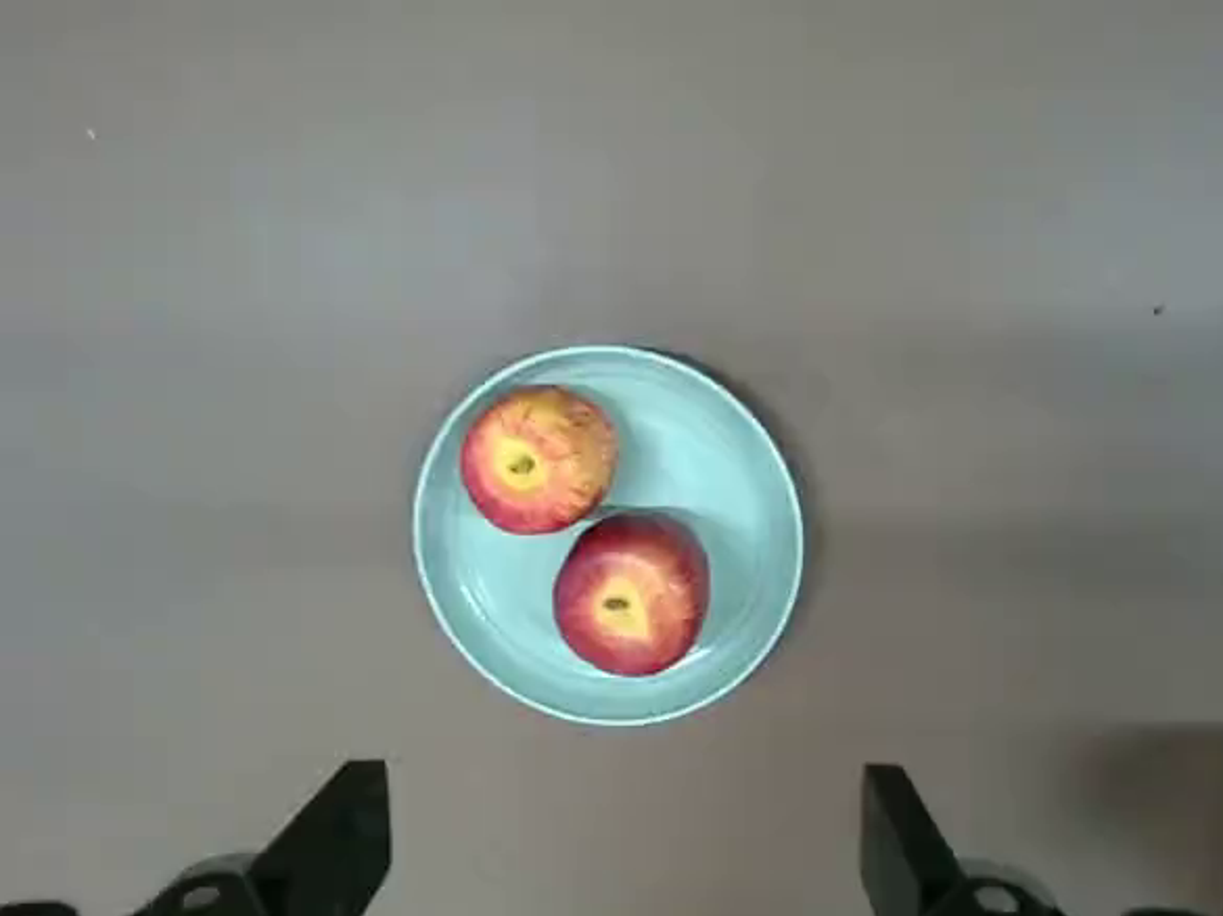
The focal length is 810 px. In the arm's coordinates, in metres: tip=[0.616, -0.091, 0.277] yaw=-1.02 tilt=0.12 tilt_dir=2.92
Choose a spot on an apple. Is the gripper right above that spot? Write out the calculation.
Apple: at (634, 580)
Where the gripper would land: (710, 500)
Error right in the picture: about -0.031 m
Error up in the picture: about -0.026 m
Picture right, in the arm's axes = (cos(yaw), sin(yaw)) = (cos(-1.02), sin(-1.02)) = (0.523, -0.852)
Picture up, in the arm's axes = (-sin(yaw), cos(yaw)) = (0.852, 0.523)
Move = error right * picture right + error up * picture up = -0.031 * (0.523, -0.852) + (-0.026) * (0.852, 0.523) = (-0.038, 0.013) m
Goal = tip + move = (0.616, -0.091) + (-0.038, 0.013) = (0.578, -0.078) m
Length of the move = sqrt((-0.038)^2 + 0.013^2) = 0.040 m
Lined up (within 0.02 m)? 0.040 >= 0.02, so no
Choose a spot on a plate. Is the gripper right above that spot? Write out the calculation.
Plate: at (699, 461)
Where the gripper would land: (710, 500)
Error right in the picture: about -0.005 m
Error up in the picture: about 0.020 m
Picture right, in the arm's axes = (cos(yaw), sin(yaw)) = (cos(-1.02), sin(-1.02)) = (0.523, -0.852)
Picture up, in the arm's axes = (-sin(yaw), cos(yaw)) = (0.852, 0.523)
Move = error right * picture right + error up * picture up = -0.005 * (0.523, -0.852) + 0.020 * (0.852, 0.523) = (0.014, 0.015) m
Goal = tip + move = (0.616, -0.091) + (0.014, 0.015) = (0.630, -0.076) m
Length of the move = sqrt(0.014^2 + 0.015^2) = 0.021 m
Lined up (within 0.02 m)? 0.021 >= 0.02, so no
